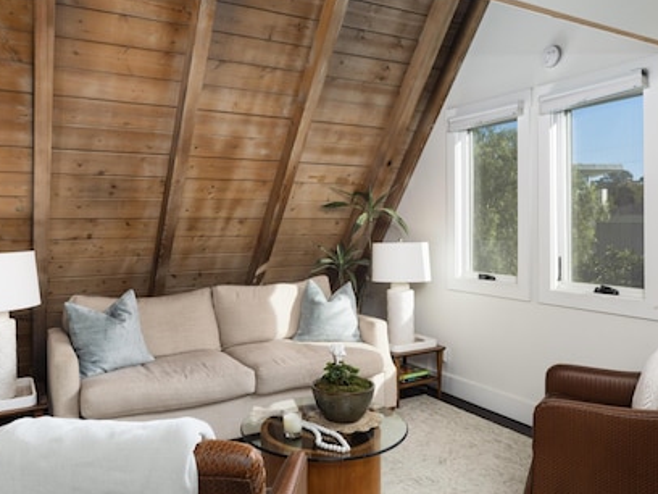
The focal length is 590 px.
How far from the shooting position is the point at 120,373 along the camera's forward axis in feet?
10.5

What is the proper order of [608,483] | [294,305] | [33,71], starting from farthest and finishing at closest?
[294,305]
[33,71]
[608,483]

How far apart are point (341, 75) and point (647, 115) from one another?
1742mm

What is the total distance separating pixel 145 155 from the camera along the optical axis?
354cm

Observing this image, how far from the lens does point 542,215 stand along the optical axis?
11.9 ft

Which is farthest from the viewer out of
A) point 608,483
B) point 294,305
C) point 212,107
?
point 294,305

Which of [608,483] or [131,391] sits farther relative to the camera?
[131,391]

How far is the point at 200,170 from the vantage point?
3.76 m

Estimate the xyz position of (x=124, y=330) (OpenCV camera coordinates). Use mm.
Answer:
(-1168, 472, 3388)

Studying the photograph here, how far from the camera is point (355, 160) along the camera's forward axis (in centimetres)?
432

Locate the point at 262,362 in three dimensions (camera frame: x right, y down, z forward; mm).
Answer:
(-397, 677, 3530)

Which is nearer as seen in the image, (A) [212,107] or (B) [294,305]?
(A) [212,107]

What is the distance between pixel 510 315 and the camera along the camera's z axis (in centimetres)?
385

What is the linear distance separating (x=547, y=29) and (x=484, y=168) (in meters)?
0.98

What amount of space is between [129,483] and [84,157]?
2.60 metres

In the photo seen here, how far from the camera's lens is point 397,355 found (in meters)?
4.08

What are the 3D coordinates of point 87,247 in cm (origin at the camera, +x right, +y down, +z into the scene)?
(-157, 0, 382)

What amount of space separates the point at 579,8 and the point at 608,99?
3.81 ft

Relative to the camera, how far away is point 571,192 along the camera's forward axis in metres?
3.57

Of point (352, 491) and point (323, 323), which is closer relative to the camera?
point (352, 491)

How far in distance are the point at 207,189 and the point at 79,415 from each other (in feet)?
5.16

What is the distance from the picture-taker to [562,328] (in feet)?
11.6

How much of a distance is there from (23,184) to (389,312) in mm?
2475
